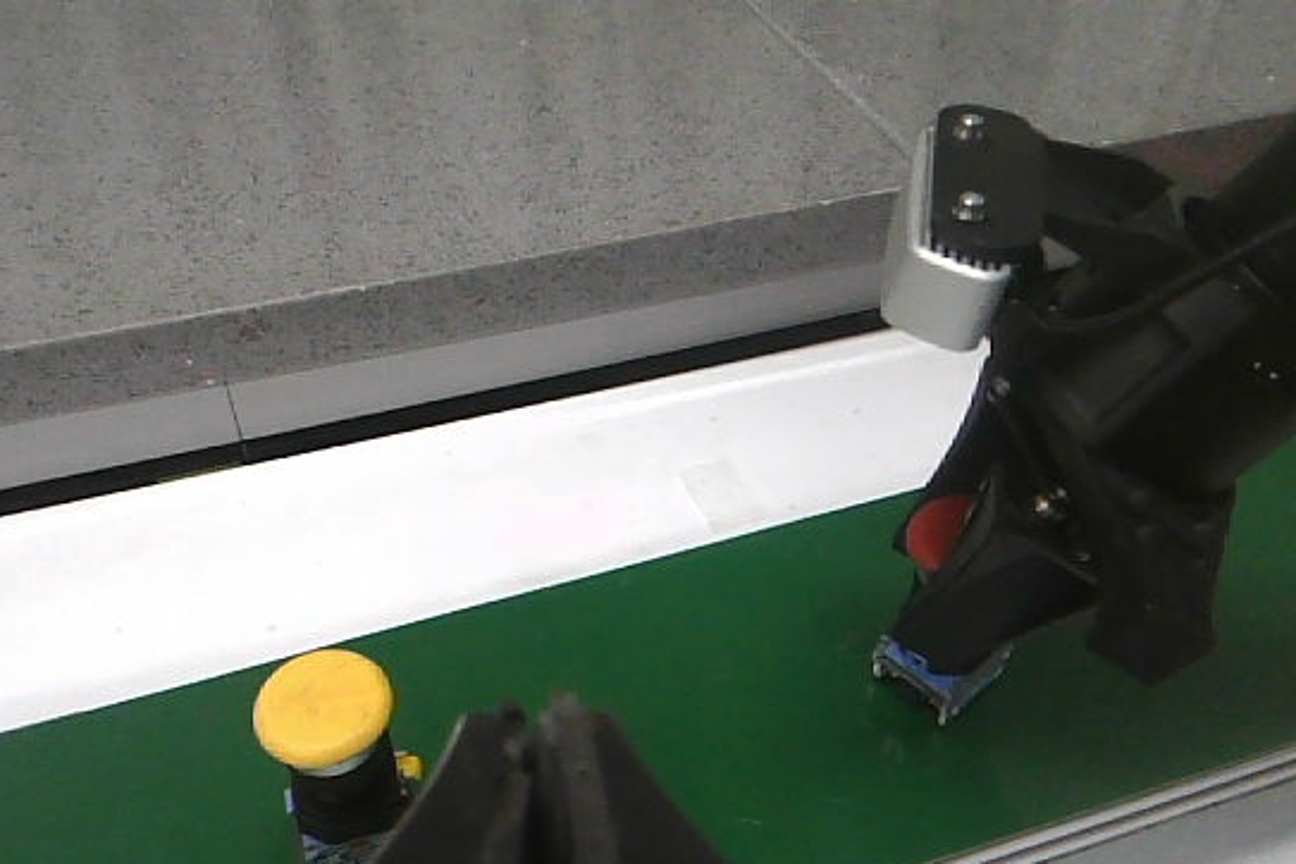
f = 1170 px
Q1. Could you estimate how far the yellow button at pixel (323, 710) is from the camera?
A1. The distance between the camera and the yellow button at pixel (323, 710) comes out to 29.8 cm.

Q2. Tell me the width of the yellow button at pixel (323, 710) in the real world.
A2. Measured across, the yellow button at pixel (323, 710) comes to 3.5 cm.

